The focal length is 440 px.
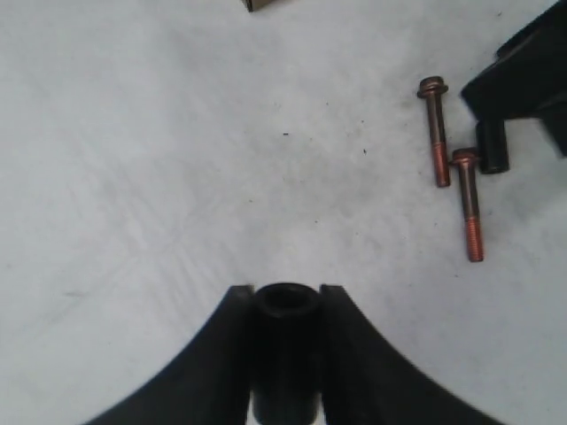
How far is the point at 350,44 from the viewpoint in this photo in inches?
12.27

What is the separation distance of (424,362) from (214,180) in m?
0.179

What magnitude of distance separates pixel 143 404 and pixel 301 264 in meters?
0.224

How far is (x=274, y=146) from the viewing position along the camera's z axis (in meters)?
0.299

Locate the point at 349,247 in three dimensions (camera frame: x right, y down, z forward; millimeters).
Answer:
(43, 36, 289)

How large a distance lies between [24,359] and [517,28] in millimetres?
398

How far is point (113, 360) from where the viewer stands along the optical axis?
274mm

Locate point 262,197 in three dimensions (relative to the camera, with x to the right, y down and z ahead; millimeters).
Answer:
(-14, 3, 293)

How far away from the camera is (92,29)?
308 millimetres

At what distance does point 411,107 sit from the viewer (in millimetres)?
306

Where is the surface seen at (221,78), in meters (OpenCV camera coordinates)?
(-0.044, -0.080, 0.305)

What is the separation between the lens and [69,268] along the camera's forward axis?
282mm

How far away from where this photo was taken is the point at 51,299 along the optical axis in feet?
0.915

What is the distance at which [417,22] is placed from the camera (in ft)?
1.035

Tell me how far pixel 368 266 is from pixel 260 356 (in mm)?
193

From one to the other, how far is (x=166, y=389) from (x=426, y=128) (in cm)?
27.2

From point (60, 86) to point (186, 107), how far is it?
0.087 meters

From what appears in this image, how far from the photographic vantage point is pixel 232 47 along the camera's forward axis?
309 mm
